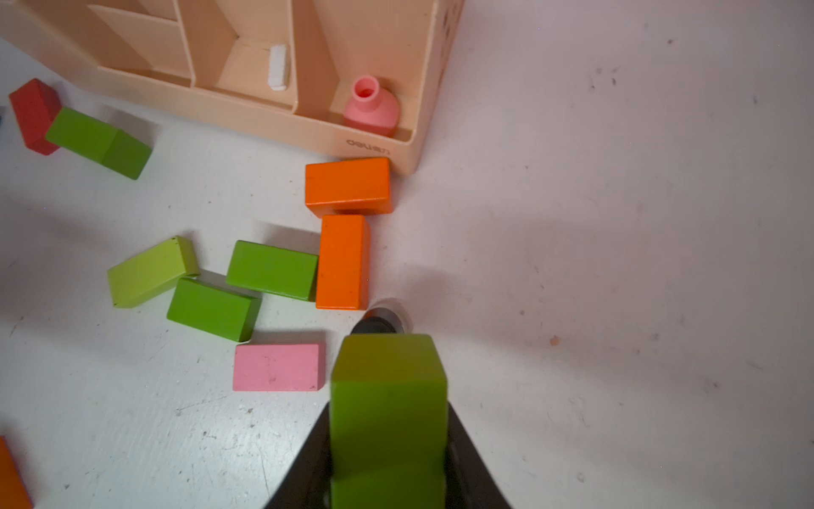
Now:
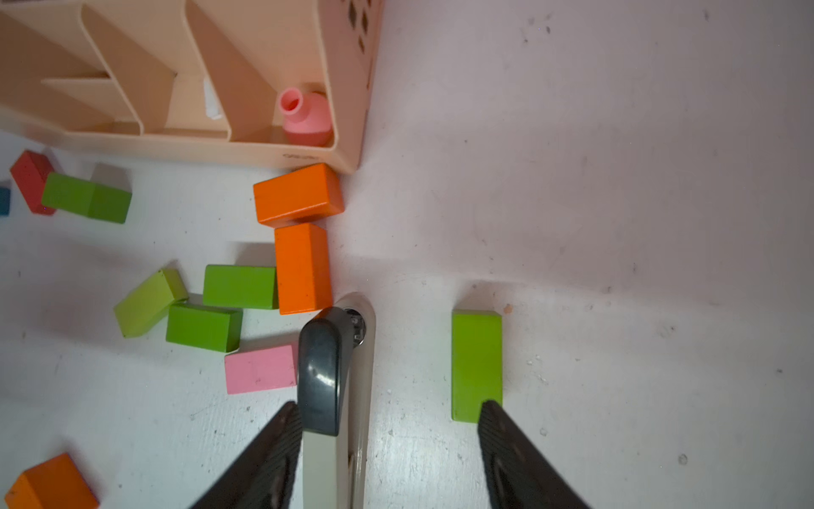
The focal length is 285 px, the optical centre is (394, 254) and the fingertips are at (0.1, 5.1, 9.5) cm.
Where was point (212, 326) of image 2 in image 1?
[226, 310]
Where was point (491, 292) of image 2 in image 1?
[539, 320]
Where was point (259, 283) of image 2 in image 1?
[296, 270]
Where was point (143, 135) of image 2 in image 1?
[193, 88]
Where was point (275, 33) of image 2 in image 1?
[367, 17]
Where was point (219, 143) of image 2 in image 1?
[282, 113]
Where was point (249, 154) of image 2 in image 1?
[308, 133]
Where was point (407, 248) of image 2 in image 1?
[455, 262]
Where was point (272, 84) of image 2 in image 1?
[338, 70]
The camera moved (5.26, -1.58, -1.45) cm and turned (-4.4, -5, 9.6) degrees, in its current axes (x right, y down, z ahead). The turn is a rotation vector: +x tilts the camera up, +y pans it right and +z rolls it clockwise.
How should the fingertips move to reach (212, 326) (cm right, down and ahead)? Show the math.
In image 1: (226, 310)
Lens distortion: small
With the camera's turn undone = (226, 310) rotated by (4.4, 5, -9.6) degrees = (269, 309)
Shift in x = 269 - 212 = 57 px
Pixels from centre = 269 - 394 = -125 px
Depth = (focal length * move right - pixels from centre * move ahead) / shift = (285 * 5.26 - (-125) * (-1.45)) / 57 = (1499.1 - 181.25) / 57 = 1317.85 / 57 = 23.1 cm
Right of the camera ≈ -14.7 cm
Down from the camera ≈ 5.5 cm
From the fingertips = (right, down, depth) - fingertips = (-14.7, 5.5, 23.1) - (0.1, 5.1, 9.5) = (-14.8, 0.4, 13.6) cm
Between the fingers? no
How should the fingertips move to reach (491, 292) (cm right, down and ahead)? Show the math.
In image 1: (539, 320)
Lens distortion: small
With the camera's turn undone = (539, 320) rotated by (4.4, 5, -9.6) degrees = (577, 272)
Shift in x = 577 - 491 = 86 px
Pixels from centre = 577 - 394 = 183 px
Depth = (focal length * move right - pixels from centre * move ahead) / shift = (285 * 5.26 - 183 * (-1.45)) / 86 = (1499.1 - (-265.35)) / 86 = 1764.45 / 86 = 20.5 cm
Right of the camera = (x - centre x) * depth / focal length = (491 - 394) * 20.5 / 285 = 7.0 cm
Down from the camera = (y - centre y) * depth / focal length = (292 - 254) * 20.5 / 285 = 2.7 cm
From the fingertips = (right, down, depth) - fingertips = (7.0, 2.7, 20.5) - (0.1, 5.1, 9.5) = (6.9, -2.4, 11.0) cm
Between the fingers? no
